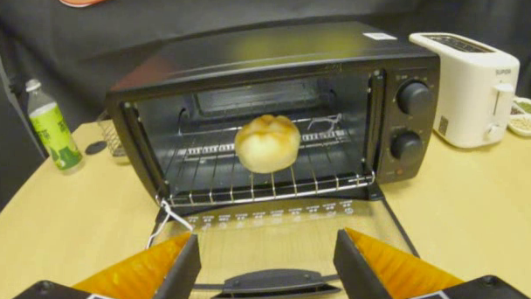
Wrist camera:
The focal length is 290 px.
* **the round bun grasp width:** 6.7 centimetres
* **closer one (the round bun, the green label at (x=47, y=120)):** the round bun
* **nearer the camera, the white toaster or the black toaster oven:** the black toaster oven
